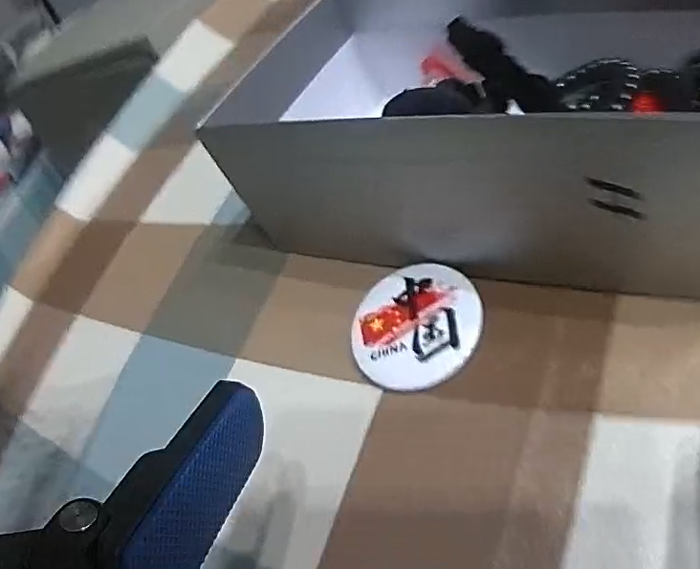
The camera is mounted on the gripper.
Taking depth into account, the round badge located at (418, 326) and the grey box located at (524, 212) are 0.049 m apart.
From where the picture was taken, the round badge located at (418, 326) is about 0.177 m away.
Along the camera's viewing axis, pixel (599, 365) is 0.148 m out.
